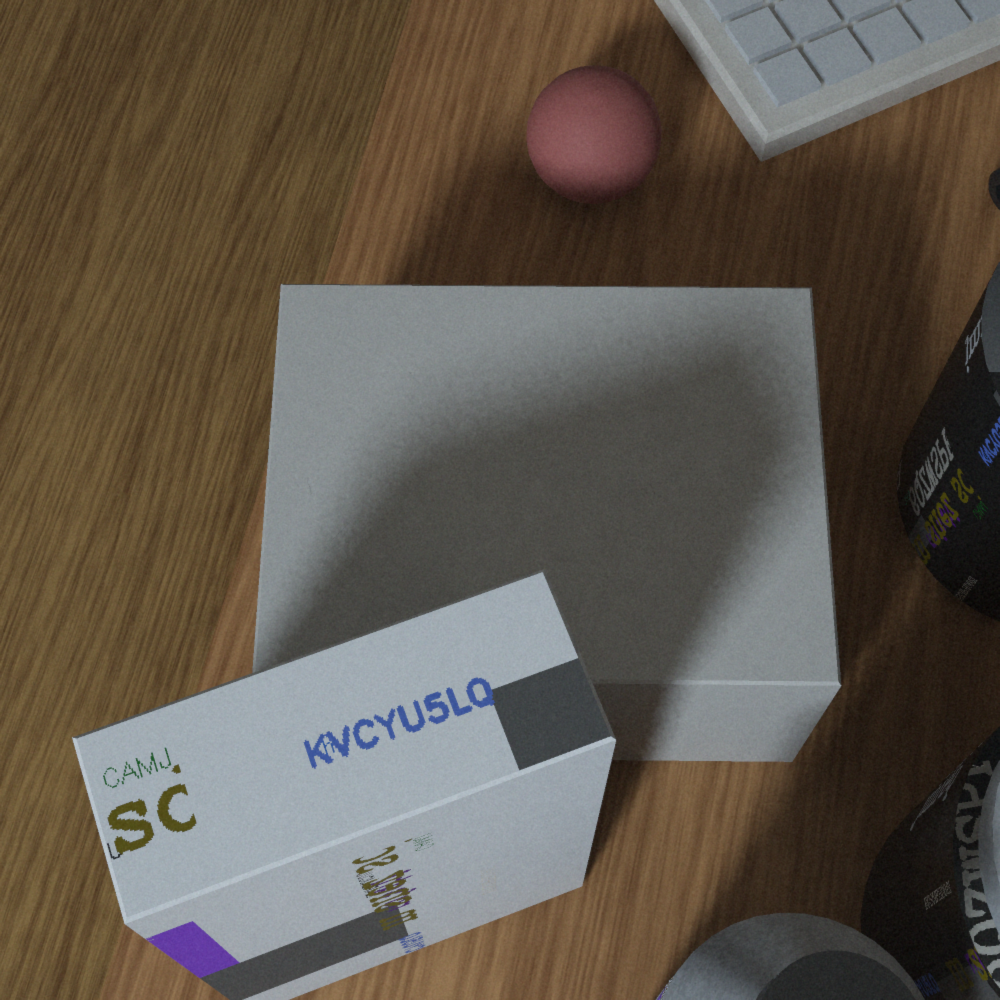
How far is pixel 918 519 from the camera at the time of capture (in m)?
0.469

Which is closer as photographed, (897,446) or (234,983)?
(234,983)

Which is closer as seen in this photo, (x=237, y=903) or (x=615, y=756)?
(x=237, y=903)

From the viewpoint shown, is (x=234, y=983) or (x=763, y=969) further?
(x=234, y=983)

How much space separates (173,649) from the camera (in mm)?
1116

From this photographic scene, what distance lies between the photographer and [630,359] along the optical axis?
0.426 metres

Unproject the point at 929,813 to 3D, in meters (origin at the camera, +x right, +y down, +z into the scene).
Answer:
(0.101, 0.073, 0.383)

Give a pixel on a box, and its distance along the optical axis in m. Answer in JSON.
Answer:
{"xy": [357, 795], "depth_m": 0.300}

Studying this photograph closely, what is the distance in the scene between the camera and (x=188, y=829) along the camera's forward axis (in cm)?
29.8

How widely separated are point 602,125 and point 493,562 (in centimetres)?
16.3

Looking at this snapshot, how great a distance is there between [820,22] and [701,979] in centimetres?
34.0

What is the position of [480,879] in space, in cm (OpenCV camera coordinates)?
(-0.5, 8.8, 38.1)

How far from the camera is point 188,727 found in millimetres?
306

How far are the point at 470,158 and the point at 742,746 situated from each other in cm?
21.8

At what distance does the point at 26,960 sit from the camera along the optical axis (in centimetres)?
103.5

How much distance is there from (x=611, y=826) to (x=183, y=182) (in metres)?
0.920

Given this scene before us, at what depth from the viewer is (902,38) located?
0.539 m

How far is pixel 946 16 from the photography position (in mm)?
542
